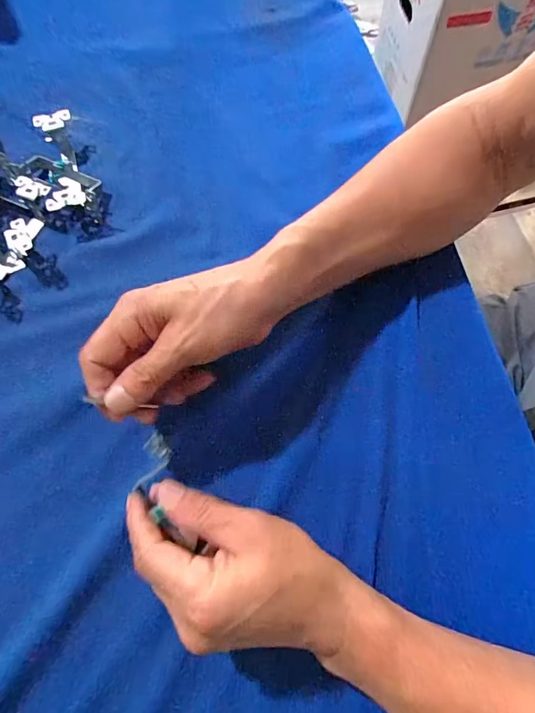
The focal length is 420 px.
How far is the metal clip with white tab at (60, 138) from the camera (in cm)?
39.5
